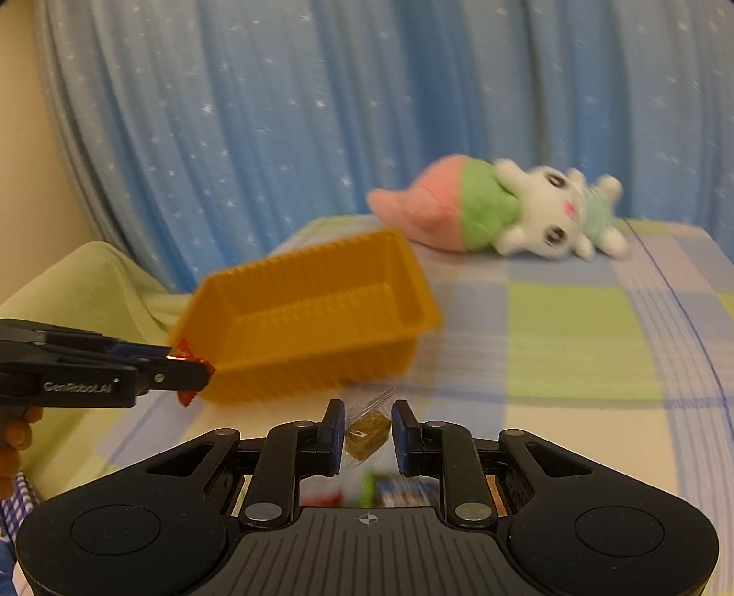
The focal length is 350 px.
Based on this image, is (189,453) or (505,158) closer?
(189,453)

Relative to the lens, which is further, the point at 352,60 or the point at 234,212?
the point at 234,212

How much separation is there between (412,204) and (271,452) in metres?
0.41

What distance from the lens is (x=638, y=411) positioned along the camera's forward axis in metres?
0.23

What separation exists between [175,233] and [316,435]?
46.47 inches

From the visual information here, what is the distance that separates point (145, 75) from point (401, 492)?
119.4 centimetres

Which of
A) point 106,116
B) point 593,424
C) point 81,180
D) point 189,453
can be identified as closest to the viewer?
point 189,453

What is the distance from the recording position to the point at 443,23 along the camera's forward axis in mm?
550

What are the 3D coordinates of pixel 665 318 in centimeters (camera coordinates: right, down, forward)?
(33.3, 1.6, 29.6)

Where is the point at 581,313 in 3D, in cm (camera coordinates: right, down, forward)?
(23.4, 1.4, 34.2)

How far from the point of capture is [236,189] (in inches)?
33.78

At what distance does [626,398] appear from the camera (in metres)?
0.24

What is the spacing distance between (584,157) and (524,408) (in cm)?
54.9

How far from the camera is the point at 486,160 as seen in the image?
0.60 m

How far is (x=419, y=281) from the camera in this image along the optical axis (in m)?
0.33

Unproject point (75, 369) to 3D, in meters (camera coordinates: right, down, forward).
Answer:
(-0.126, 0.028, 0.114)

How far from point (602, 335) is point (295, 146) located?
0.71 meters

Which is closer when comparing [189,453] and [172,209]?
[189,453]

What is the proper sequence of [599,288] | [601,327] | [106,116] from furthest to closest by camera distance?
[106,116], [599,288], [601,327]

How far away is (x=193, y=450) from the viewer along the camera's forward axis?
0.08 metres

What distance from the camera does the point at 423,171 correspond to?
0.72m

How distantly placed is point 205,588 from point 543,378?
0.31 m

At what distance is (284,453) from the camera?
75 mm
